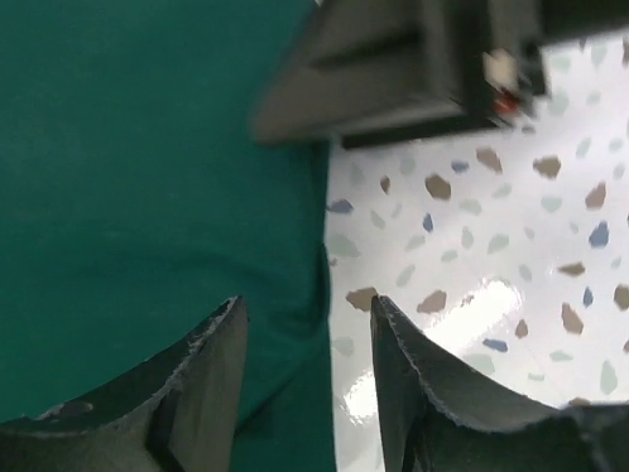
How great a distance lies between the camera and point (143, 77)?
0.785 ft

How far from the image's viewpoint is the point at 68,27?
24.0cm

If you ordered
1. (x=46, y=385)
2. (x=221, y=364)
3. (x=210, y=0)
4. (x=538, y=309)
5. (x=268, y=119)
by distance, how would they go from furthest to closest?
(x=538, y=309) > (x=210, y=0) > (x=46, y=385) > (x=268, y=119) > (x=221, y=364)

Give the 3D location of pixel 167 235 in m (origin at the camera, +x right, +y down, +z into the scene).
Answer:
(-0.067, 0.000, 0.228)

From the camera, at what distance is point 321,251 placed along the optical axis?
23.2 centimetres

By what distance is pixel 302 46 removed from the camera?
0.537ft

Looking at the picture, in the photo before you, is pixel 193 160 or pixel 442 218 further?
pixel 442 218

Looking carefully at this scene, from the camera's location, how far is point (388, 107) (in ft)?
0.483

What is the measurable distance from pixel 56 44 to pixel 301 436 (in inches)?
8.72

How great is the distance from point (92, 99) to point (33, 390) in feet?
0.439

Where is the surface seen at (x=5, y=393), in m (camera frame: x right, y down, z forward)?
(-0.131, 0.067, 0.216)

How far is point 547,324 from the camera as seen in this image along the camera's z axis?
305 millimetres

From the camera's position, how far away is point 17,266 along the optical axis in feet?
0.726

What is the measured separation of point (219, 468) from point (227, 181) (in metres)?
0.149

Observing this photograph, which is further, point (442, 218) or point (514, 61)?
point (442, 218)

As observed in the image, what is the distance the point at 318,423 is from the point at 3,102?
21.2 cm

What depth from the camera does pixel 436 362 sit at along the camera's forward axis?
0.307ft

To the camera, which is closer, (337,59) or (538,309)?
(337,59)

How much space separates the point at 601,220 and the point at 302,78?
0.251 meters

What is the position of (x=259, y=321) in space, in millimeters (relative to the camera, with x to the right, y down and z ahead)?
(-24, 38, 220)

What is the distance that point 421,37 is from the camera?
0.139 metres

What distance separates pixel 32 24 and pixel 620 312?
37.4cm

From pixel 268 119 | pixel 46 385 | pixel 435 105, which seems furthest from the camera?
pixel 46 385
